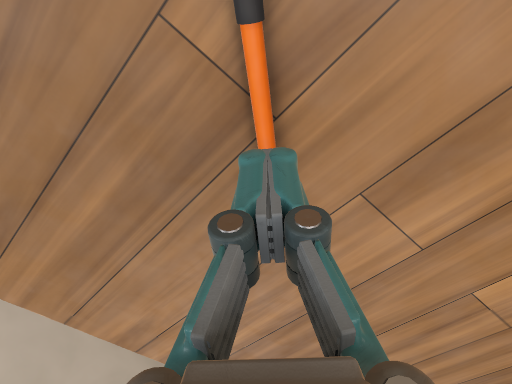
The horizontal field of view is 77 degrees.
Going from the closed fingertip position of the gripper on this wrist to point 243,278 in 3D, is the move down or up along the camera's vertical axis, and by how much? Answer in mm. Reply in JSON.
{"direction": "down", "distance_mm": 28}

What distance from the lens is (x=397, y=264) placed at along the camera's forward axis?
29.5cm

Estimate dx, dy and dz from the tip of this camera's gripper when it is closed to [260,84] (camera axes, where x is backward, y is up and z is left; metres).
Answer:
(-0.050, 0.061, 0.003)

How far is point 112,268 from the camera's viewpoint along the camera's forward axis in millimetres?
306

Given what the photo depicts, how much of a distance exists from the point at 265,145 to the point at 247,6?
0.080 m

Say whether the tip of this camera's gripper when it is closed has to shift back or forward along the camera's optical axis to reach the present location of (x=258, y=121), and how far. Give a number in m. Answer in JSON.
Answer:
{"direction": "forward", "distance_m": 0.065}

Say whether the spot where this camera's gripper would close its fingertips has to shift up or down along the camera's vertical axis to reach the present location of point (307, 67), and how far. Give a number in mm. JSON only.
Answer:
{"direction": "up", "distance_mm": 73}

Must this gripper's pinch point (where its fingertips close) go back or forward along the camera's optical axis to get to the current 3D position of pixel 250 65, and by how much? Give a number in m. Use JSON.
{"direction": "forward", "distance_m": 0.045}

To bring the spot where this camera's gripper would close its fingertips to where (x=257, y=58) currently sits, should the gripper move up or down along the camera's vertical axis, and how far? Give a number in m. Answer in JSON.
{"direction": "up", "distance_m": 0.072}

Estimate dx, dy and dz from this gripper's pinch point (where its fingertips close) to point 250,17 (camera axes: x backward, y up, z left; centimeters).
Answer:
(-2.8, 8.7, 0.8)

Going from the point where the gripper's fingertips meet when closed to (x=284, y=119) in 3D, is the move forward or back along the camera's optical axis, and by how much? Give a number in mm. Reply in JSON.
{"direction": "forward", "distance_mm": 76}

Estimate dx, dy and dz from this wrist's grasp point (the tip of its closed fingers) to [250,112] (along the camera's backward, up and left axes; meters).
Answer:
(-0.073, 0.050, 0.009)

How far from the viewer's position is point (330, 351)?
0.082 meters

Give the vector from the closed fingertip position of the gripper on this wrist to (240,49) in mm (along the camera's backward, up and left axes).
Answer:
(-50, 81, 15)

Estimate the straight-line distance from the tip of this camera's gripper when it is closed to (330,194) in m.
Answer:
0.124

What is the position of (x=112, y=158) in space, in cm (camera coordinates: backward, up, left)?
(-23.3, 2.4, 10.3)

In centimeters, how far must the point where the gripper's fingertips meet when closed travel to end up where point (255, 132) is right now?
9.1

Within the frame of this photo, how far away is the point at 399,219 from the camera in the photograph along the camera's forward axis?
26.3 centimetres
